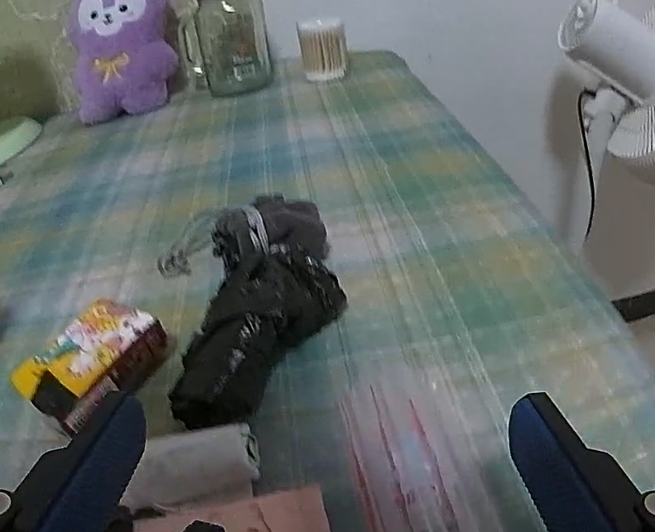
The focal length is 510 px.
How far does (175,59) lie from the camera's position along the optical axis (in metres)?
0.59

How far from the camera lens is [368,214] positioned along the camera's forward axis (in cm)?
33.6

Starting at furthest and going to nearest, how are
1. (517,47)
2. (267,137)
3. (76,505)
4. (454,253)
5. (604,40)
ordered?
(517,47), (604,40), (267,137), (454,253), (76,505)

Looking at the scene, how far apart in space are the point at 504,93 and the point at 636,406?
0.66 metres

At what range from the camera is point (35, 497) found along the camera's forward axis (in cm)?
7.0

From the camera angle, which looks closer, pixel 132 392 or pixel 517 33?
pixel 132 392

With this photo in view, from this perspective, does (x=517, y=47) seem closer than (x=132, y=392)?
No

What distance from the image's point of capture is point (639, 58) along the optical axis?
1.703ft

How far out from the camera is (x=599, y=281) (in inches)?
40.50

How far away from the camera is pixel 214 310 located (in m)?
0.23

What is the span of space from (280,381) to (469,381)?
0.09m

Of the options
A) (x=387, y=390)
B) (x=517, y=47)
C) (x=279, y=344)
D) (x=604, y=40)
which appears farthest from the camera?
(x=517, y=47)

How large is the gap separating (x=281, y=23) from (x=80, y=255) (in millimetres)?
459

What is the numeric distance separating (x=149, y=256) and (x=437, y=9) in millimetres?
559

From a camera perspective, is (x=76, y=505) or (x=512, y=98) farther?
(x=512, y=98)

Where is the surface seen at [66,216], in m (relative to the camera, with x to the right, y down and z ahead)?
(-0.223, -0.042, 0.395)

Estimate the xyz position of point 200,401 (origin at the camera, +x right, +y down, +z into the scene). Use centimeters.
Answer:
(-5.3, 5.7, 20.4)

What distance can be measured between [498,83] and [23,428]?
2.484 feet

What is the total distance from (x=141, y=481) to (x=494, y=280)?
0.664 feet

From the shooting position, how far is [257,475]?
7.31 inches

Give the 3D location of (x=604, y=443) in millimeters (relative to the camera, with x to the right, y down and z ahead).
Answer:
(114, 74, 179)

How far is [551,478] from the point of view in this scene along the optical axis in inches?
3.51

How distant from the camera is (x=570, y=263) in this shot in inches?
10.66
